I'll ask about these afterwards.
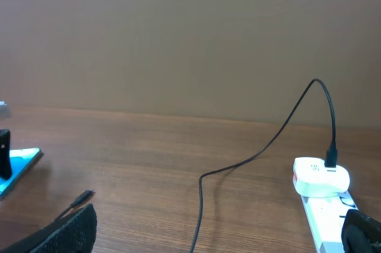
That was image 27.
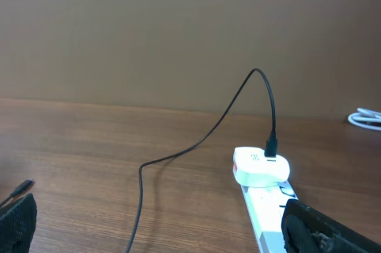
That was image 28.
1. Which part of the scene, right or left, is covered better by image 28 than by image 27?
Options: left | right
right
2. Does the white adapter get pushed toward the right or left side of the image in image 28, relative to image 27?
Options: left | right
left
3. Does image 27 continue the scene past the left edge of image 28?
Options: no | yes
yes
